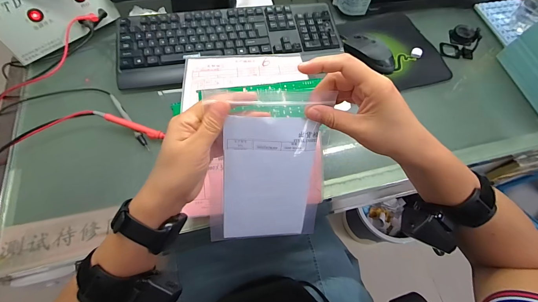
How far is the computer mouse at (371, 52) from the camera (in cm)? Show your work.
Opposite edges: (340, 35), (394, 69)
Actual span ≈ 13.0 cm
Span in pixels = √((394 - 340)² + (69 - 35)²) = 64 px
Focal length ≈ 270 px
Depth = focal length · actual span / span in pixels = 270 · 13.0 / 64 = 54.8 cm
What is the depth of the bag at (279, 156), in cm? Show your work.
Opposite edges: (274, 91), (273, 236)
Actual span ≈ 17.2 cm
Span in pixels = √((274 - 273)² + (236 - 91)²) = 145 px
Depth = focal length · actual span / span in pixels = 270 · 17.2 / 145 = 32.0 cm
